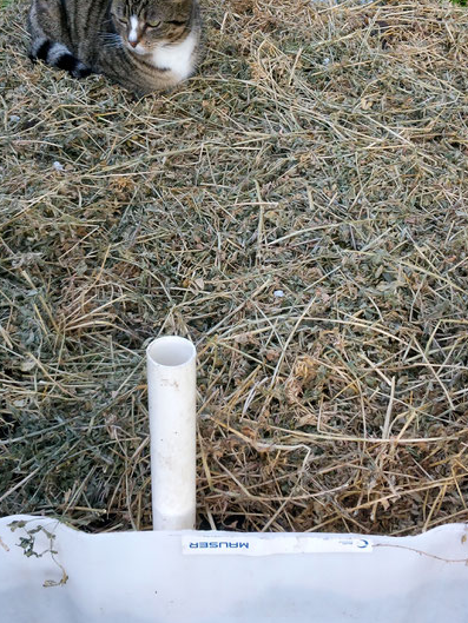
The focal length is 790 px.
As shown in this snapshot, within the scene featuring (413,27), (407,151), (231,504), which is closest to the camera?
(231,504)

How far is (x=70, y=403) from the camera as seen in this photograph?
5.85 feet

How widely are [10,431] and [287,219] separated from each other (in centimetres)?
95

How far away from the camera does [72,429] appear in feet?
5.62

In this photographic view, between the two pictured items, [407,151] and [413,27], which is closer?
[407,151]

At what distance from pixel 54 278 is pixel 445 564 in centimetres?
118

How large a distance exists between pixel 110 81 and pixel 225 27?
21.6 inches

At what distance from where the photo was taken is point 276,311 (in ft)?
6.39

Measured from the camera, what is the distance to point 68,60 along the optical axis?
2756 mm

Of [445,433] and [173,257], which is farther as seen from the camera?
[173,257]

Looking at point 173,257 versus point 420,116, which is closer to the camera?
point 173,257

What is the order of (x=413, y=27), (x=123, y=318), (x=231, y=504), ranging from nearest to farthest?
(x=231, y=504) < (x=123, y=318) < (x=413, y=27)

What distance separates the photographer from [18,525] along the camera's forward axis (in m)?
1.43

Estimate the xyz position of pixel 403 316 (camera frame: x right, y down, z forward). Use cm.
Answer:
(42, 1, 196)

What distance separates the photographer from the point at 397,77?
2.75m

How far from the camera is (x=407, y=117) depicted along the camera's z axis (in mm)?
2622

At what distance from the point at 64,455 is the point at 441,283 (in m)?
1.04

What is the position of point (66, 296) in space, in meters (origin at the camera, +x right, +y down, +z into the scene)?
(-0.43, -0.04, 2.00)

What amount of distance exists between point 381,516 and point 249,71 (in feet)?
5.60

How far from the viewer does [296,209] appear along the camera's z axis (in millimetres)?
2253

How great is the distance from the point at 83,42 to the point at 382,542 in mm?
2173

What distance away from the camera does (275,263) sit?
6.86 feet

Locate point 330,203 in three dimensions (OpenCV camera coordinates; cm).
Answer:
(28, -31, 225)
